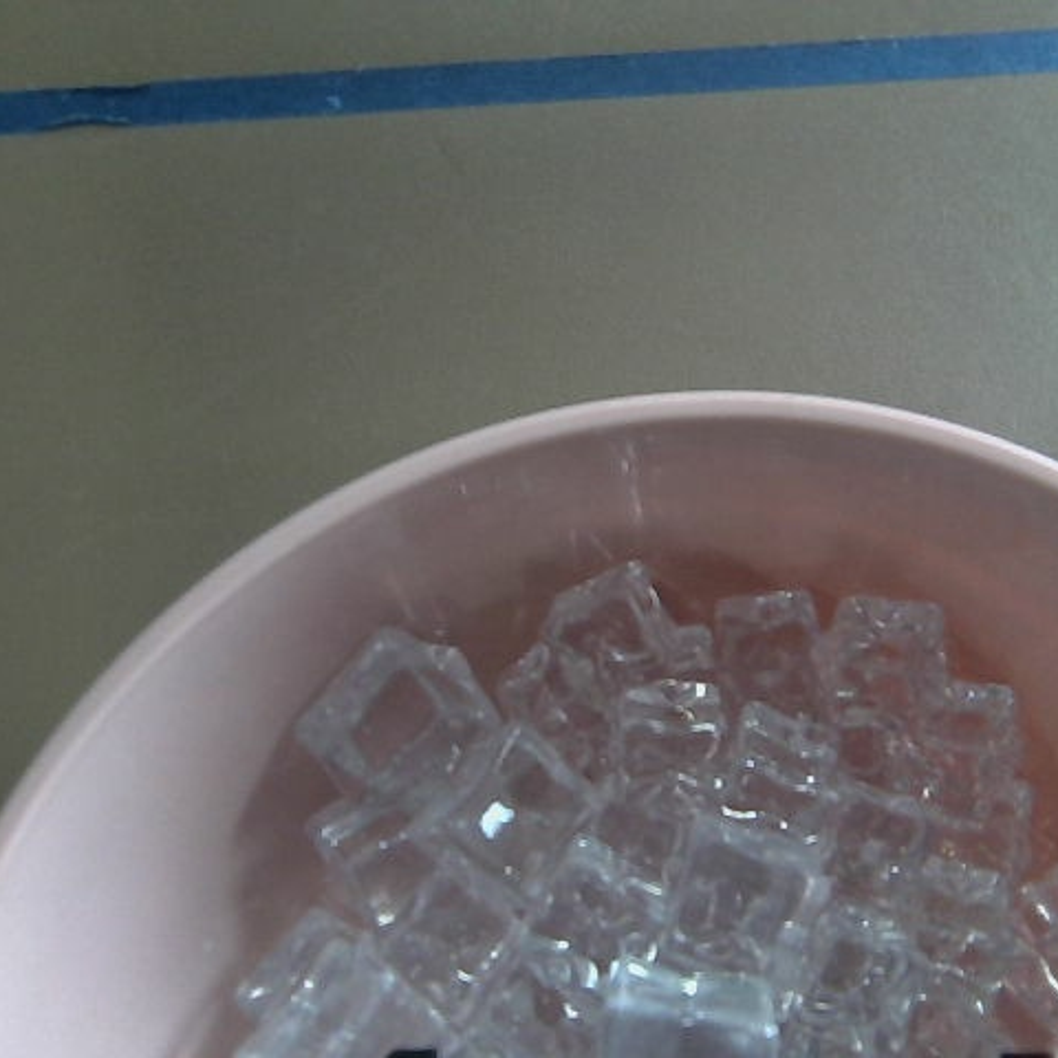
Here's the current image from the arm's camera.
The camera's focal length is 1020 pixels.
When the bowl @ 148,858 is dragged toward the photo's centre, which side of it trails, left or right?
Left
Reading the photo left to right like a line of English text, do you come to the bowl @ 148,858 after or before the photo's centre?
Before
